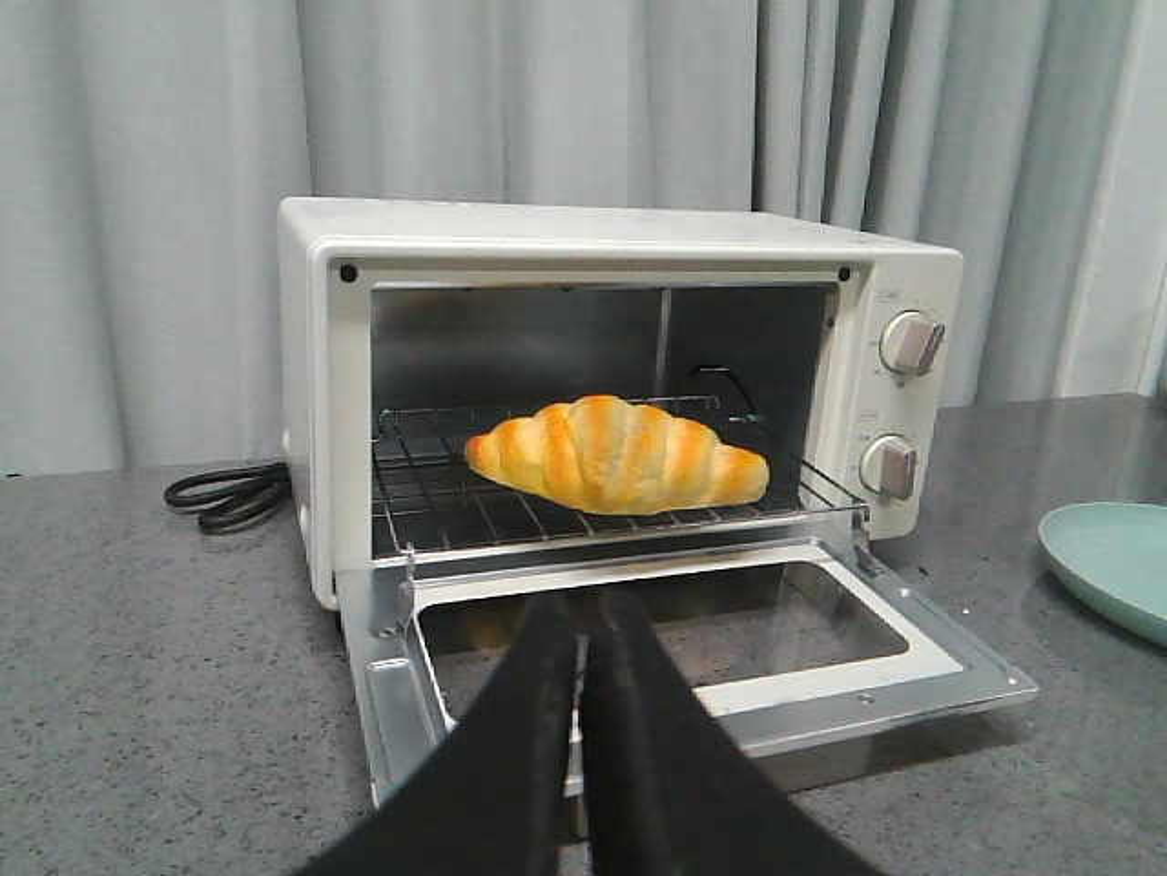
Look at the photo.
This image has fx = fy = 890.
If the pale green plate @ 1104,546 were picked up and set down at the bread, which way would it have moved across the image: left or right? left
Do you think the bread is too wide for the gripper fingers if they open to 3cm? yes
